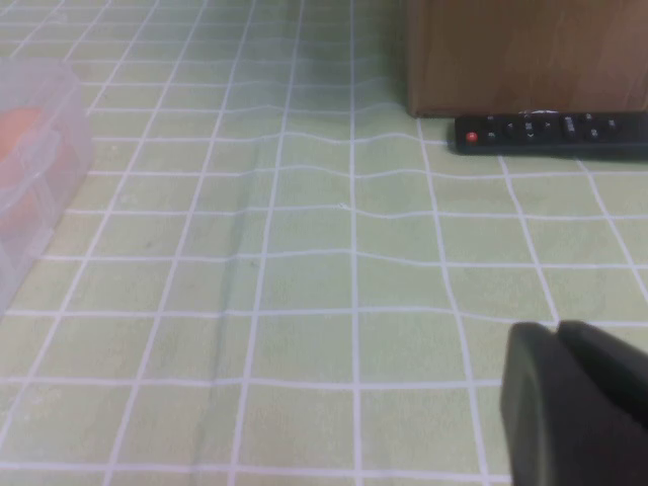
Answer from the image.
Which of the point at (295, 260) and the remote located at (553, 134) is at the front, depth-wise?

point at (295, 260)

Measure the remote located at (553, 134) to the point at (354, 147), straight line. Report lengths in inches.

4.9

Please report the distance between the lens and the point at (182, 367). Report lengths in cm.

27.4

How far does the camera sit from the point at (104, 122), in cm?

44.3

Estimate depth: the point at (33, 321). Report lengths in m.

0.300

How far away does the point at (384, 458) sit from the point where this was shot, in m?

0.237

